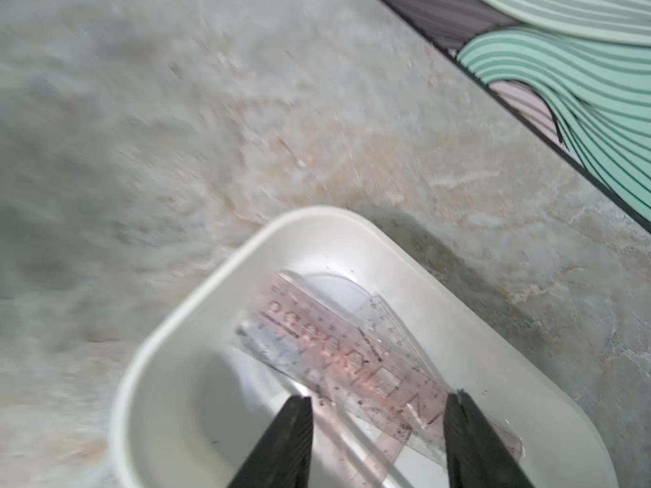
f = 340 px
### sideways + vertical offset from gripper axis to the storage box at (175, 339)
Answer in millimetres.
107 millimetres left, 45 millimetres down.

